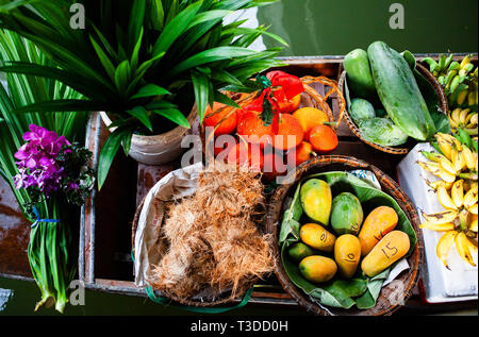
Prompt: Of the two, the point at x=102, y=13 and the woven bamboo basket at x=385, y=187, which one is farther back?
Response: woven bamboo basket at x=385, y=187

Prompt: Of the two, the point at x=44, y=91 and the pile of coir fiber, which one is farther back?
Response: point at x=44, y=91

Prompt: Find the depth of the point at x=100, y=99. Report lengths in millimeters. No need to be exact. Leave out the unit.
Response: 925

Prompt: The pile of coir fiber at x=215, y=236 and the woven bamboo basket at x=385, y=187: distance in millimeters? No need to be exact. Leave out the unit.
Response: 515

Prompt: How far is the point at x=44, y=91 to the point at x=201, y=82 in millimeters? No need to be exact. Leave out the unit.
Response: 535

